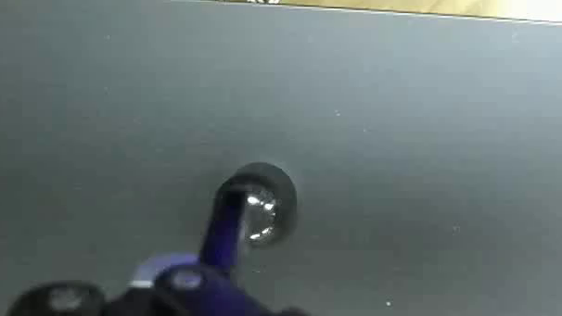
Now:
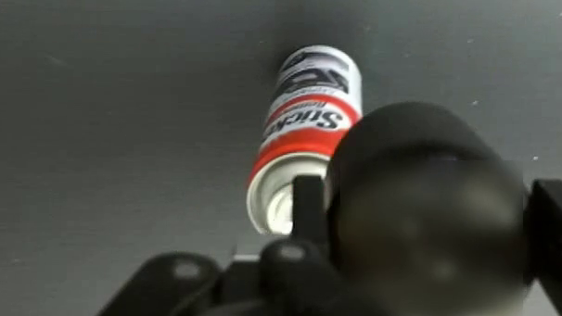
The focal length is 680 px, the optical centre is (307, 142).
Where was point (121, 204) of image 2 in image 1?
out of view
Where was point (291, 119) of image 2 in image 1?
out of view
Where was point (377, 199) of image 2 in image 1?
moved
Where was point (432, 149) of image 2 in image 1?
moved
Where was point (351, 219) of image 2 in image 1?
moved
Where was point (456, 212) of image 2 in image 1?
moved
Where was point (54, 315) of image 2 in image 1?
out of view
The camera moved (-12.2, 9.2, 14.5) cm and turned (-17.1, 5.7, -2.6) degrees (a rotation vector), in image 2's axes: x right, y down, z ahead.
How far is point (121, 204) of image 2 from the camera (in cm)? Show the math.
Same point in image 1: out of view, so can't triangulate
Depth by eye ≈ 47.2 cm
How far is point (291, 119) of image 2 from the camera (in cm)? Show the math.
Same point in image 1: out of view, so can't triangulate
Depth by eye ≈ 31.6 cm
